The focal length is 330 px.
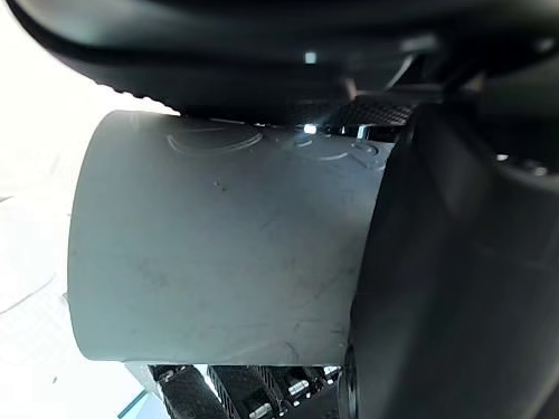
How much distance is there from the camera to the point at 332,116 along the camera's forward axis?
0.077 metres

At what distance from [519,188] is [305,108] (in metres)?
0.045

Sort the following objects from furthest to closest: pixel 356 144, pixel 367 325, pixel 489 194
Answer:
1. pixel 356 144
2. pixel 367 325
3. pixel 489 194

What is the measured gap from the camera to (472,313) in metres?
0.049

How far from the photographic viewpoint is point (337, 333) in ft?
0.251

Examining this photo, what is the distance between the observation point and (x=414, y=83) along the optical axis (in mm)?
56

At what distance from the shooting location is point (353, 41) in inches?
2.01

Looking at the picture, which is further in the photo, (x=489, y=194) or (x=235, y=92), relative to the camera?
(x=235, y=92)

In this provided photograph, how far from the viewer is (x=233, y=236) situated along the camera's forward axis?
7.6 centimetres

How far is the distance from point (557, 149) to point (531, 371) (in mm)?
34

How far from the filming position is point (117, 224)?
0.254ft

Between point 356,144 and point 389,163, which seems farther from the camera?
point 356,144

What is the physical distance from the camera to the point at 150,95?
0.075m

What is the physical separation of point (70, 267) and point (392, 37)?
7.9cm

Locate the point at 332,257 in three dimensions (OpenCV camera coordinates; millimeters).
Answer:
(12, 11, 75)

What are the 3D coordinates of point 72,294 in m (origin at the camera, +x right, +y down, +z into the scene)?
(-0.046, 0.019, 0.077)

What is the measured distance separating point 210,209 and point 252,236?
0.037 feet

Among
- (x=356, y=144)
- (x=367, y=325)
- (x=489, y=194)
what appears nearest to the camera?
(x=489, y=194)

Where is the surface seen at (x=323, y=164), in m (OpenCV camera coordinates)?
(0.011, -0.011, 0.082)

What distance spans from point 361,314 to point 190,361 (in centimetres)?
4.4

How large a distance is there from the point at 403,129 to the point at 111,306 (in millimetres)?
73

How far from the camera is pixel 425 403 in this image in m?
0.057
